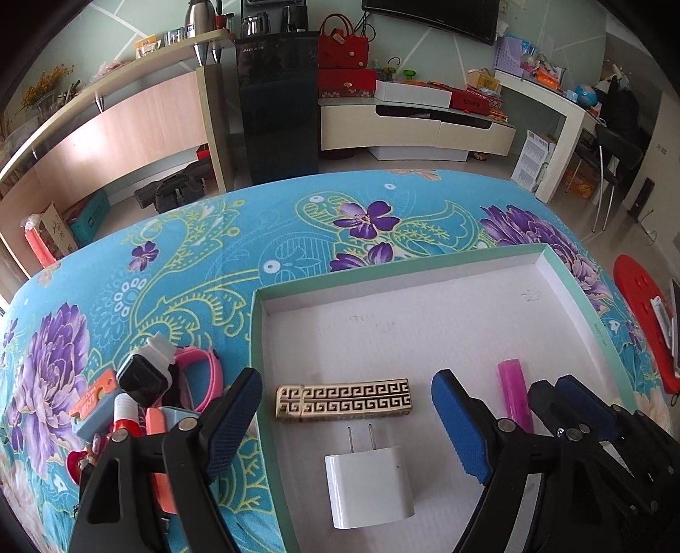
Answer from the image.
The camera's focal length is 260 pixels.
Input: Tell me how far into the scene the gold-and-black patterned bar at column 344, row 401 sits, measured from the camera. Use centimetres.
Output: 14.0 centimetres.
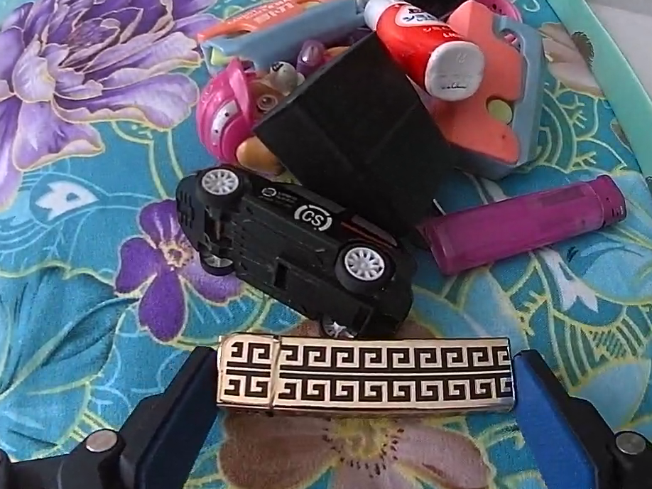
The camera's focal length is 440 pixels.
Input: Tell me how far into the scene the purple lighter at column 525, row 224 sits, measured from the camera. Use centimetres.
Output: 13.9 centimetres.
